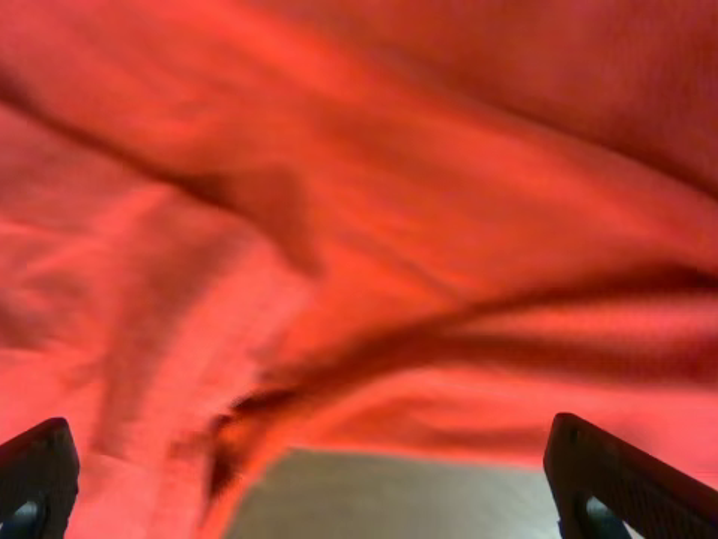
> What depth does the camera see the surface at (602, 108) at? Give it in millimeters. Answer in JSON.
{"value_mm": 197}
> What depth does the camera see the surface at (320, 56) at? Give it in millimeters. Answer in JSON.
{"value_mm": 179}
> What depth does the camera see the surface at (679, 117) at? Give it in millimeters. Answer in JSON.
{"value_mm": 202}
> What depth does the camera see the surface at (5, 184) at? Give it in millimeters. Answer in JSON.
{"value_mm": 167}
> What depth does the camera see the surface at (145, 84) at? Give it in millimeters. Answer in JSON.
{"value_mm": 170}
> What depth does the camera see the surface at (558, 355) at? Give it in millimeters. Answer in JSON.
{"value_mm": 200}
